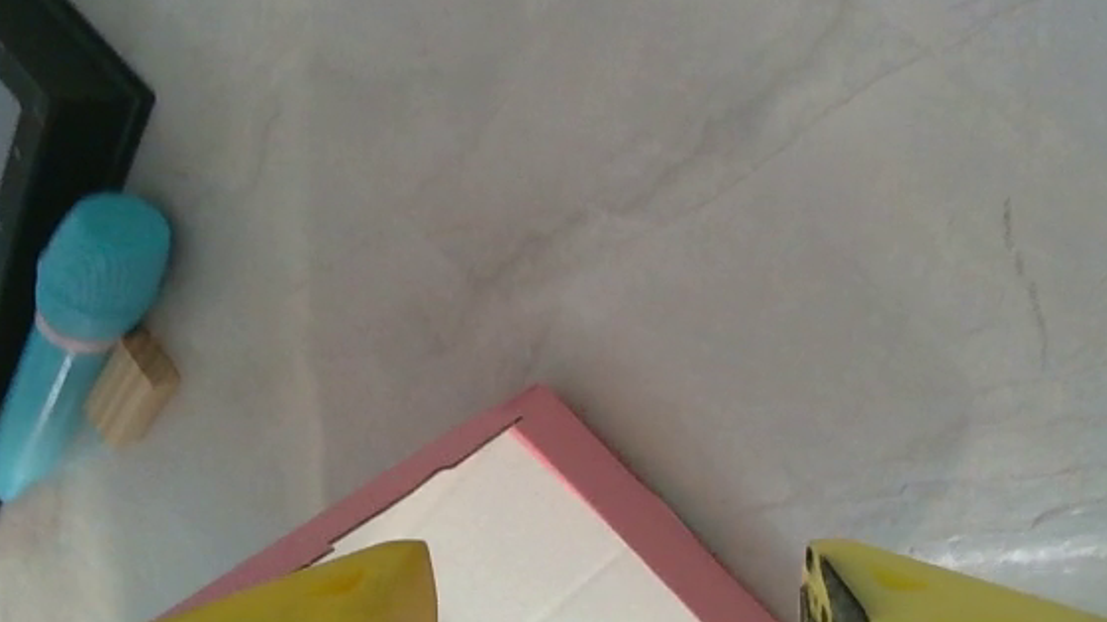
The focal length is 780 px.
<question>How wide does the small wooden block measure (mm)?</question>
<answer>32 millimeters</answer>
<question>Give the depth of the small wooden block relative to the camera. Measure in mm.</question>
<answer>361 millimeters</answer>
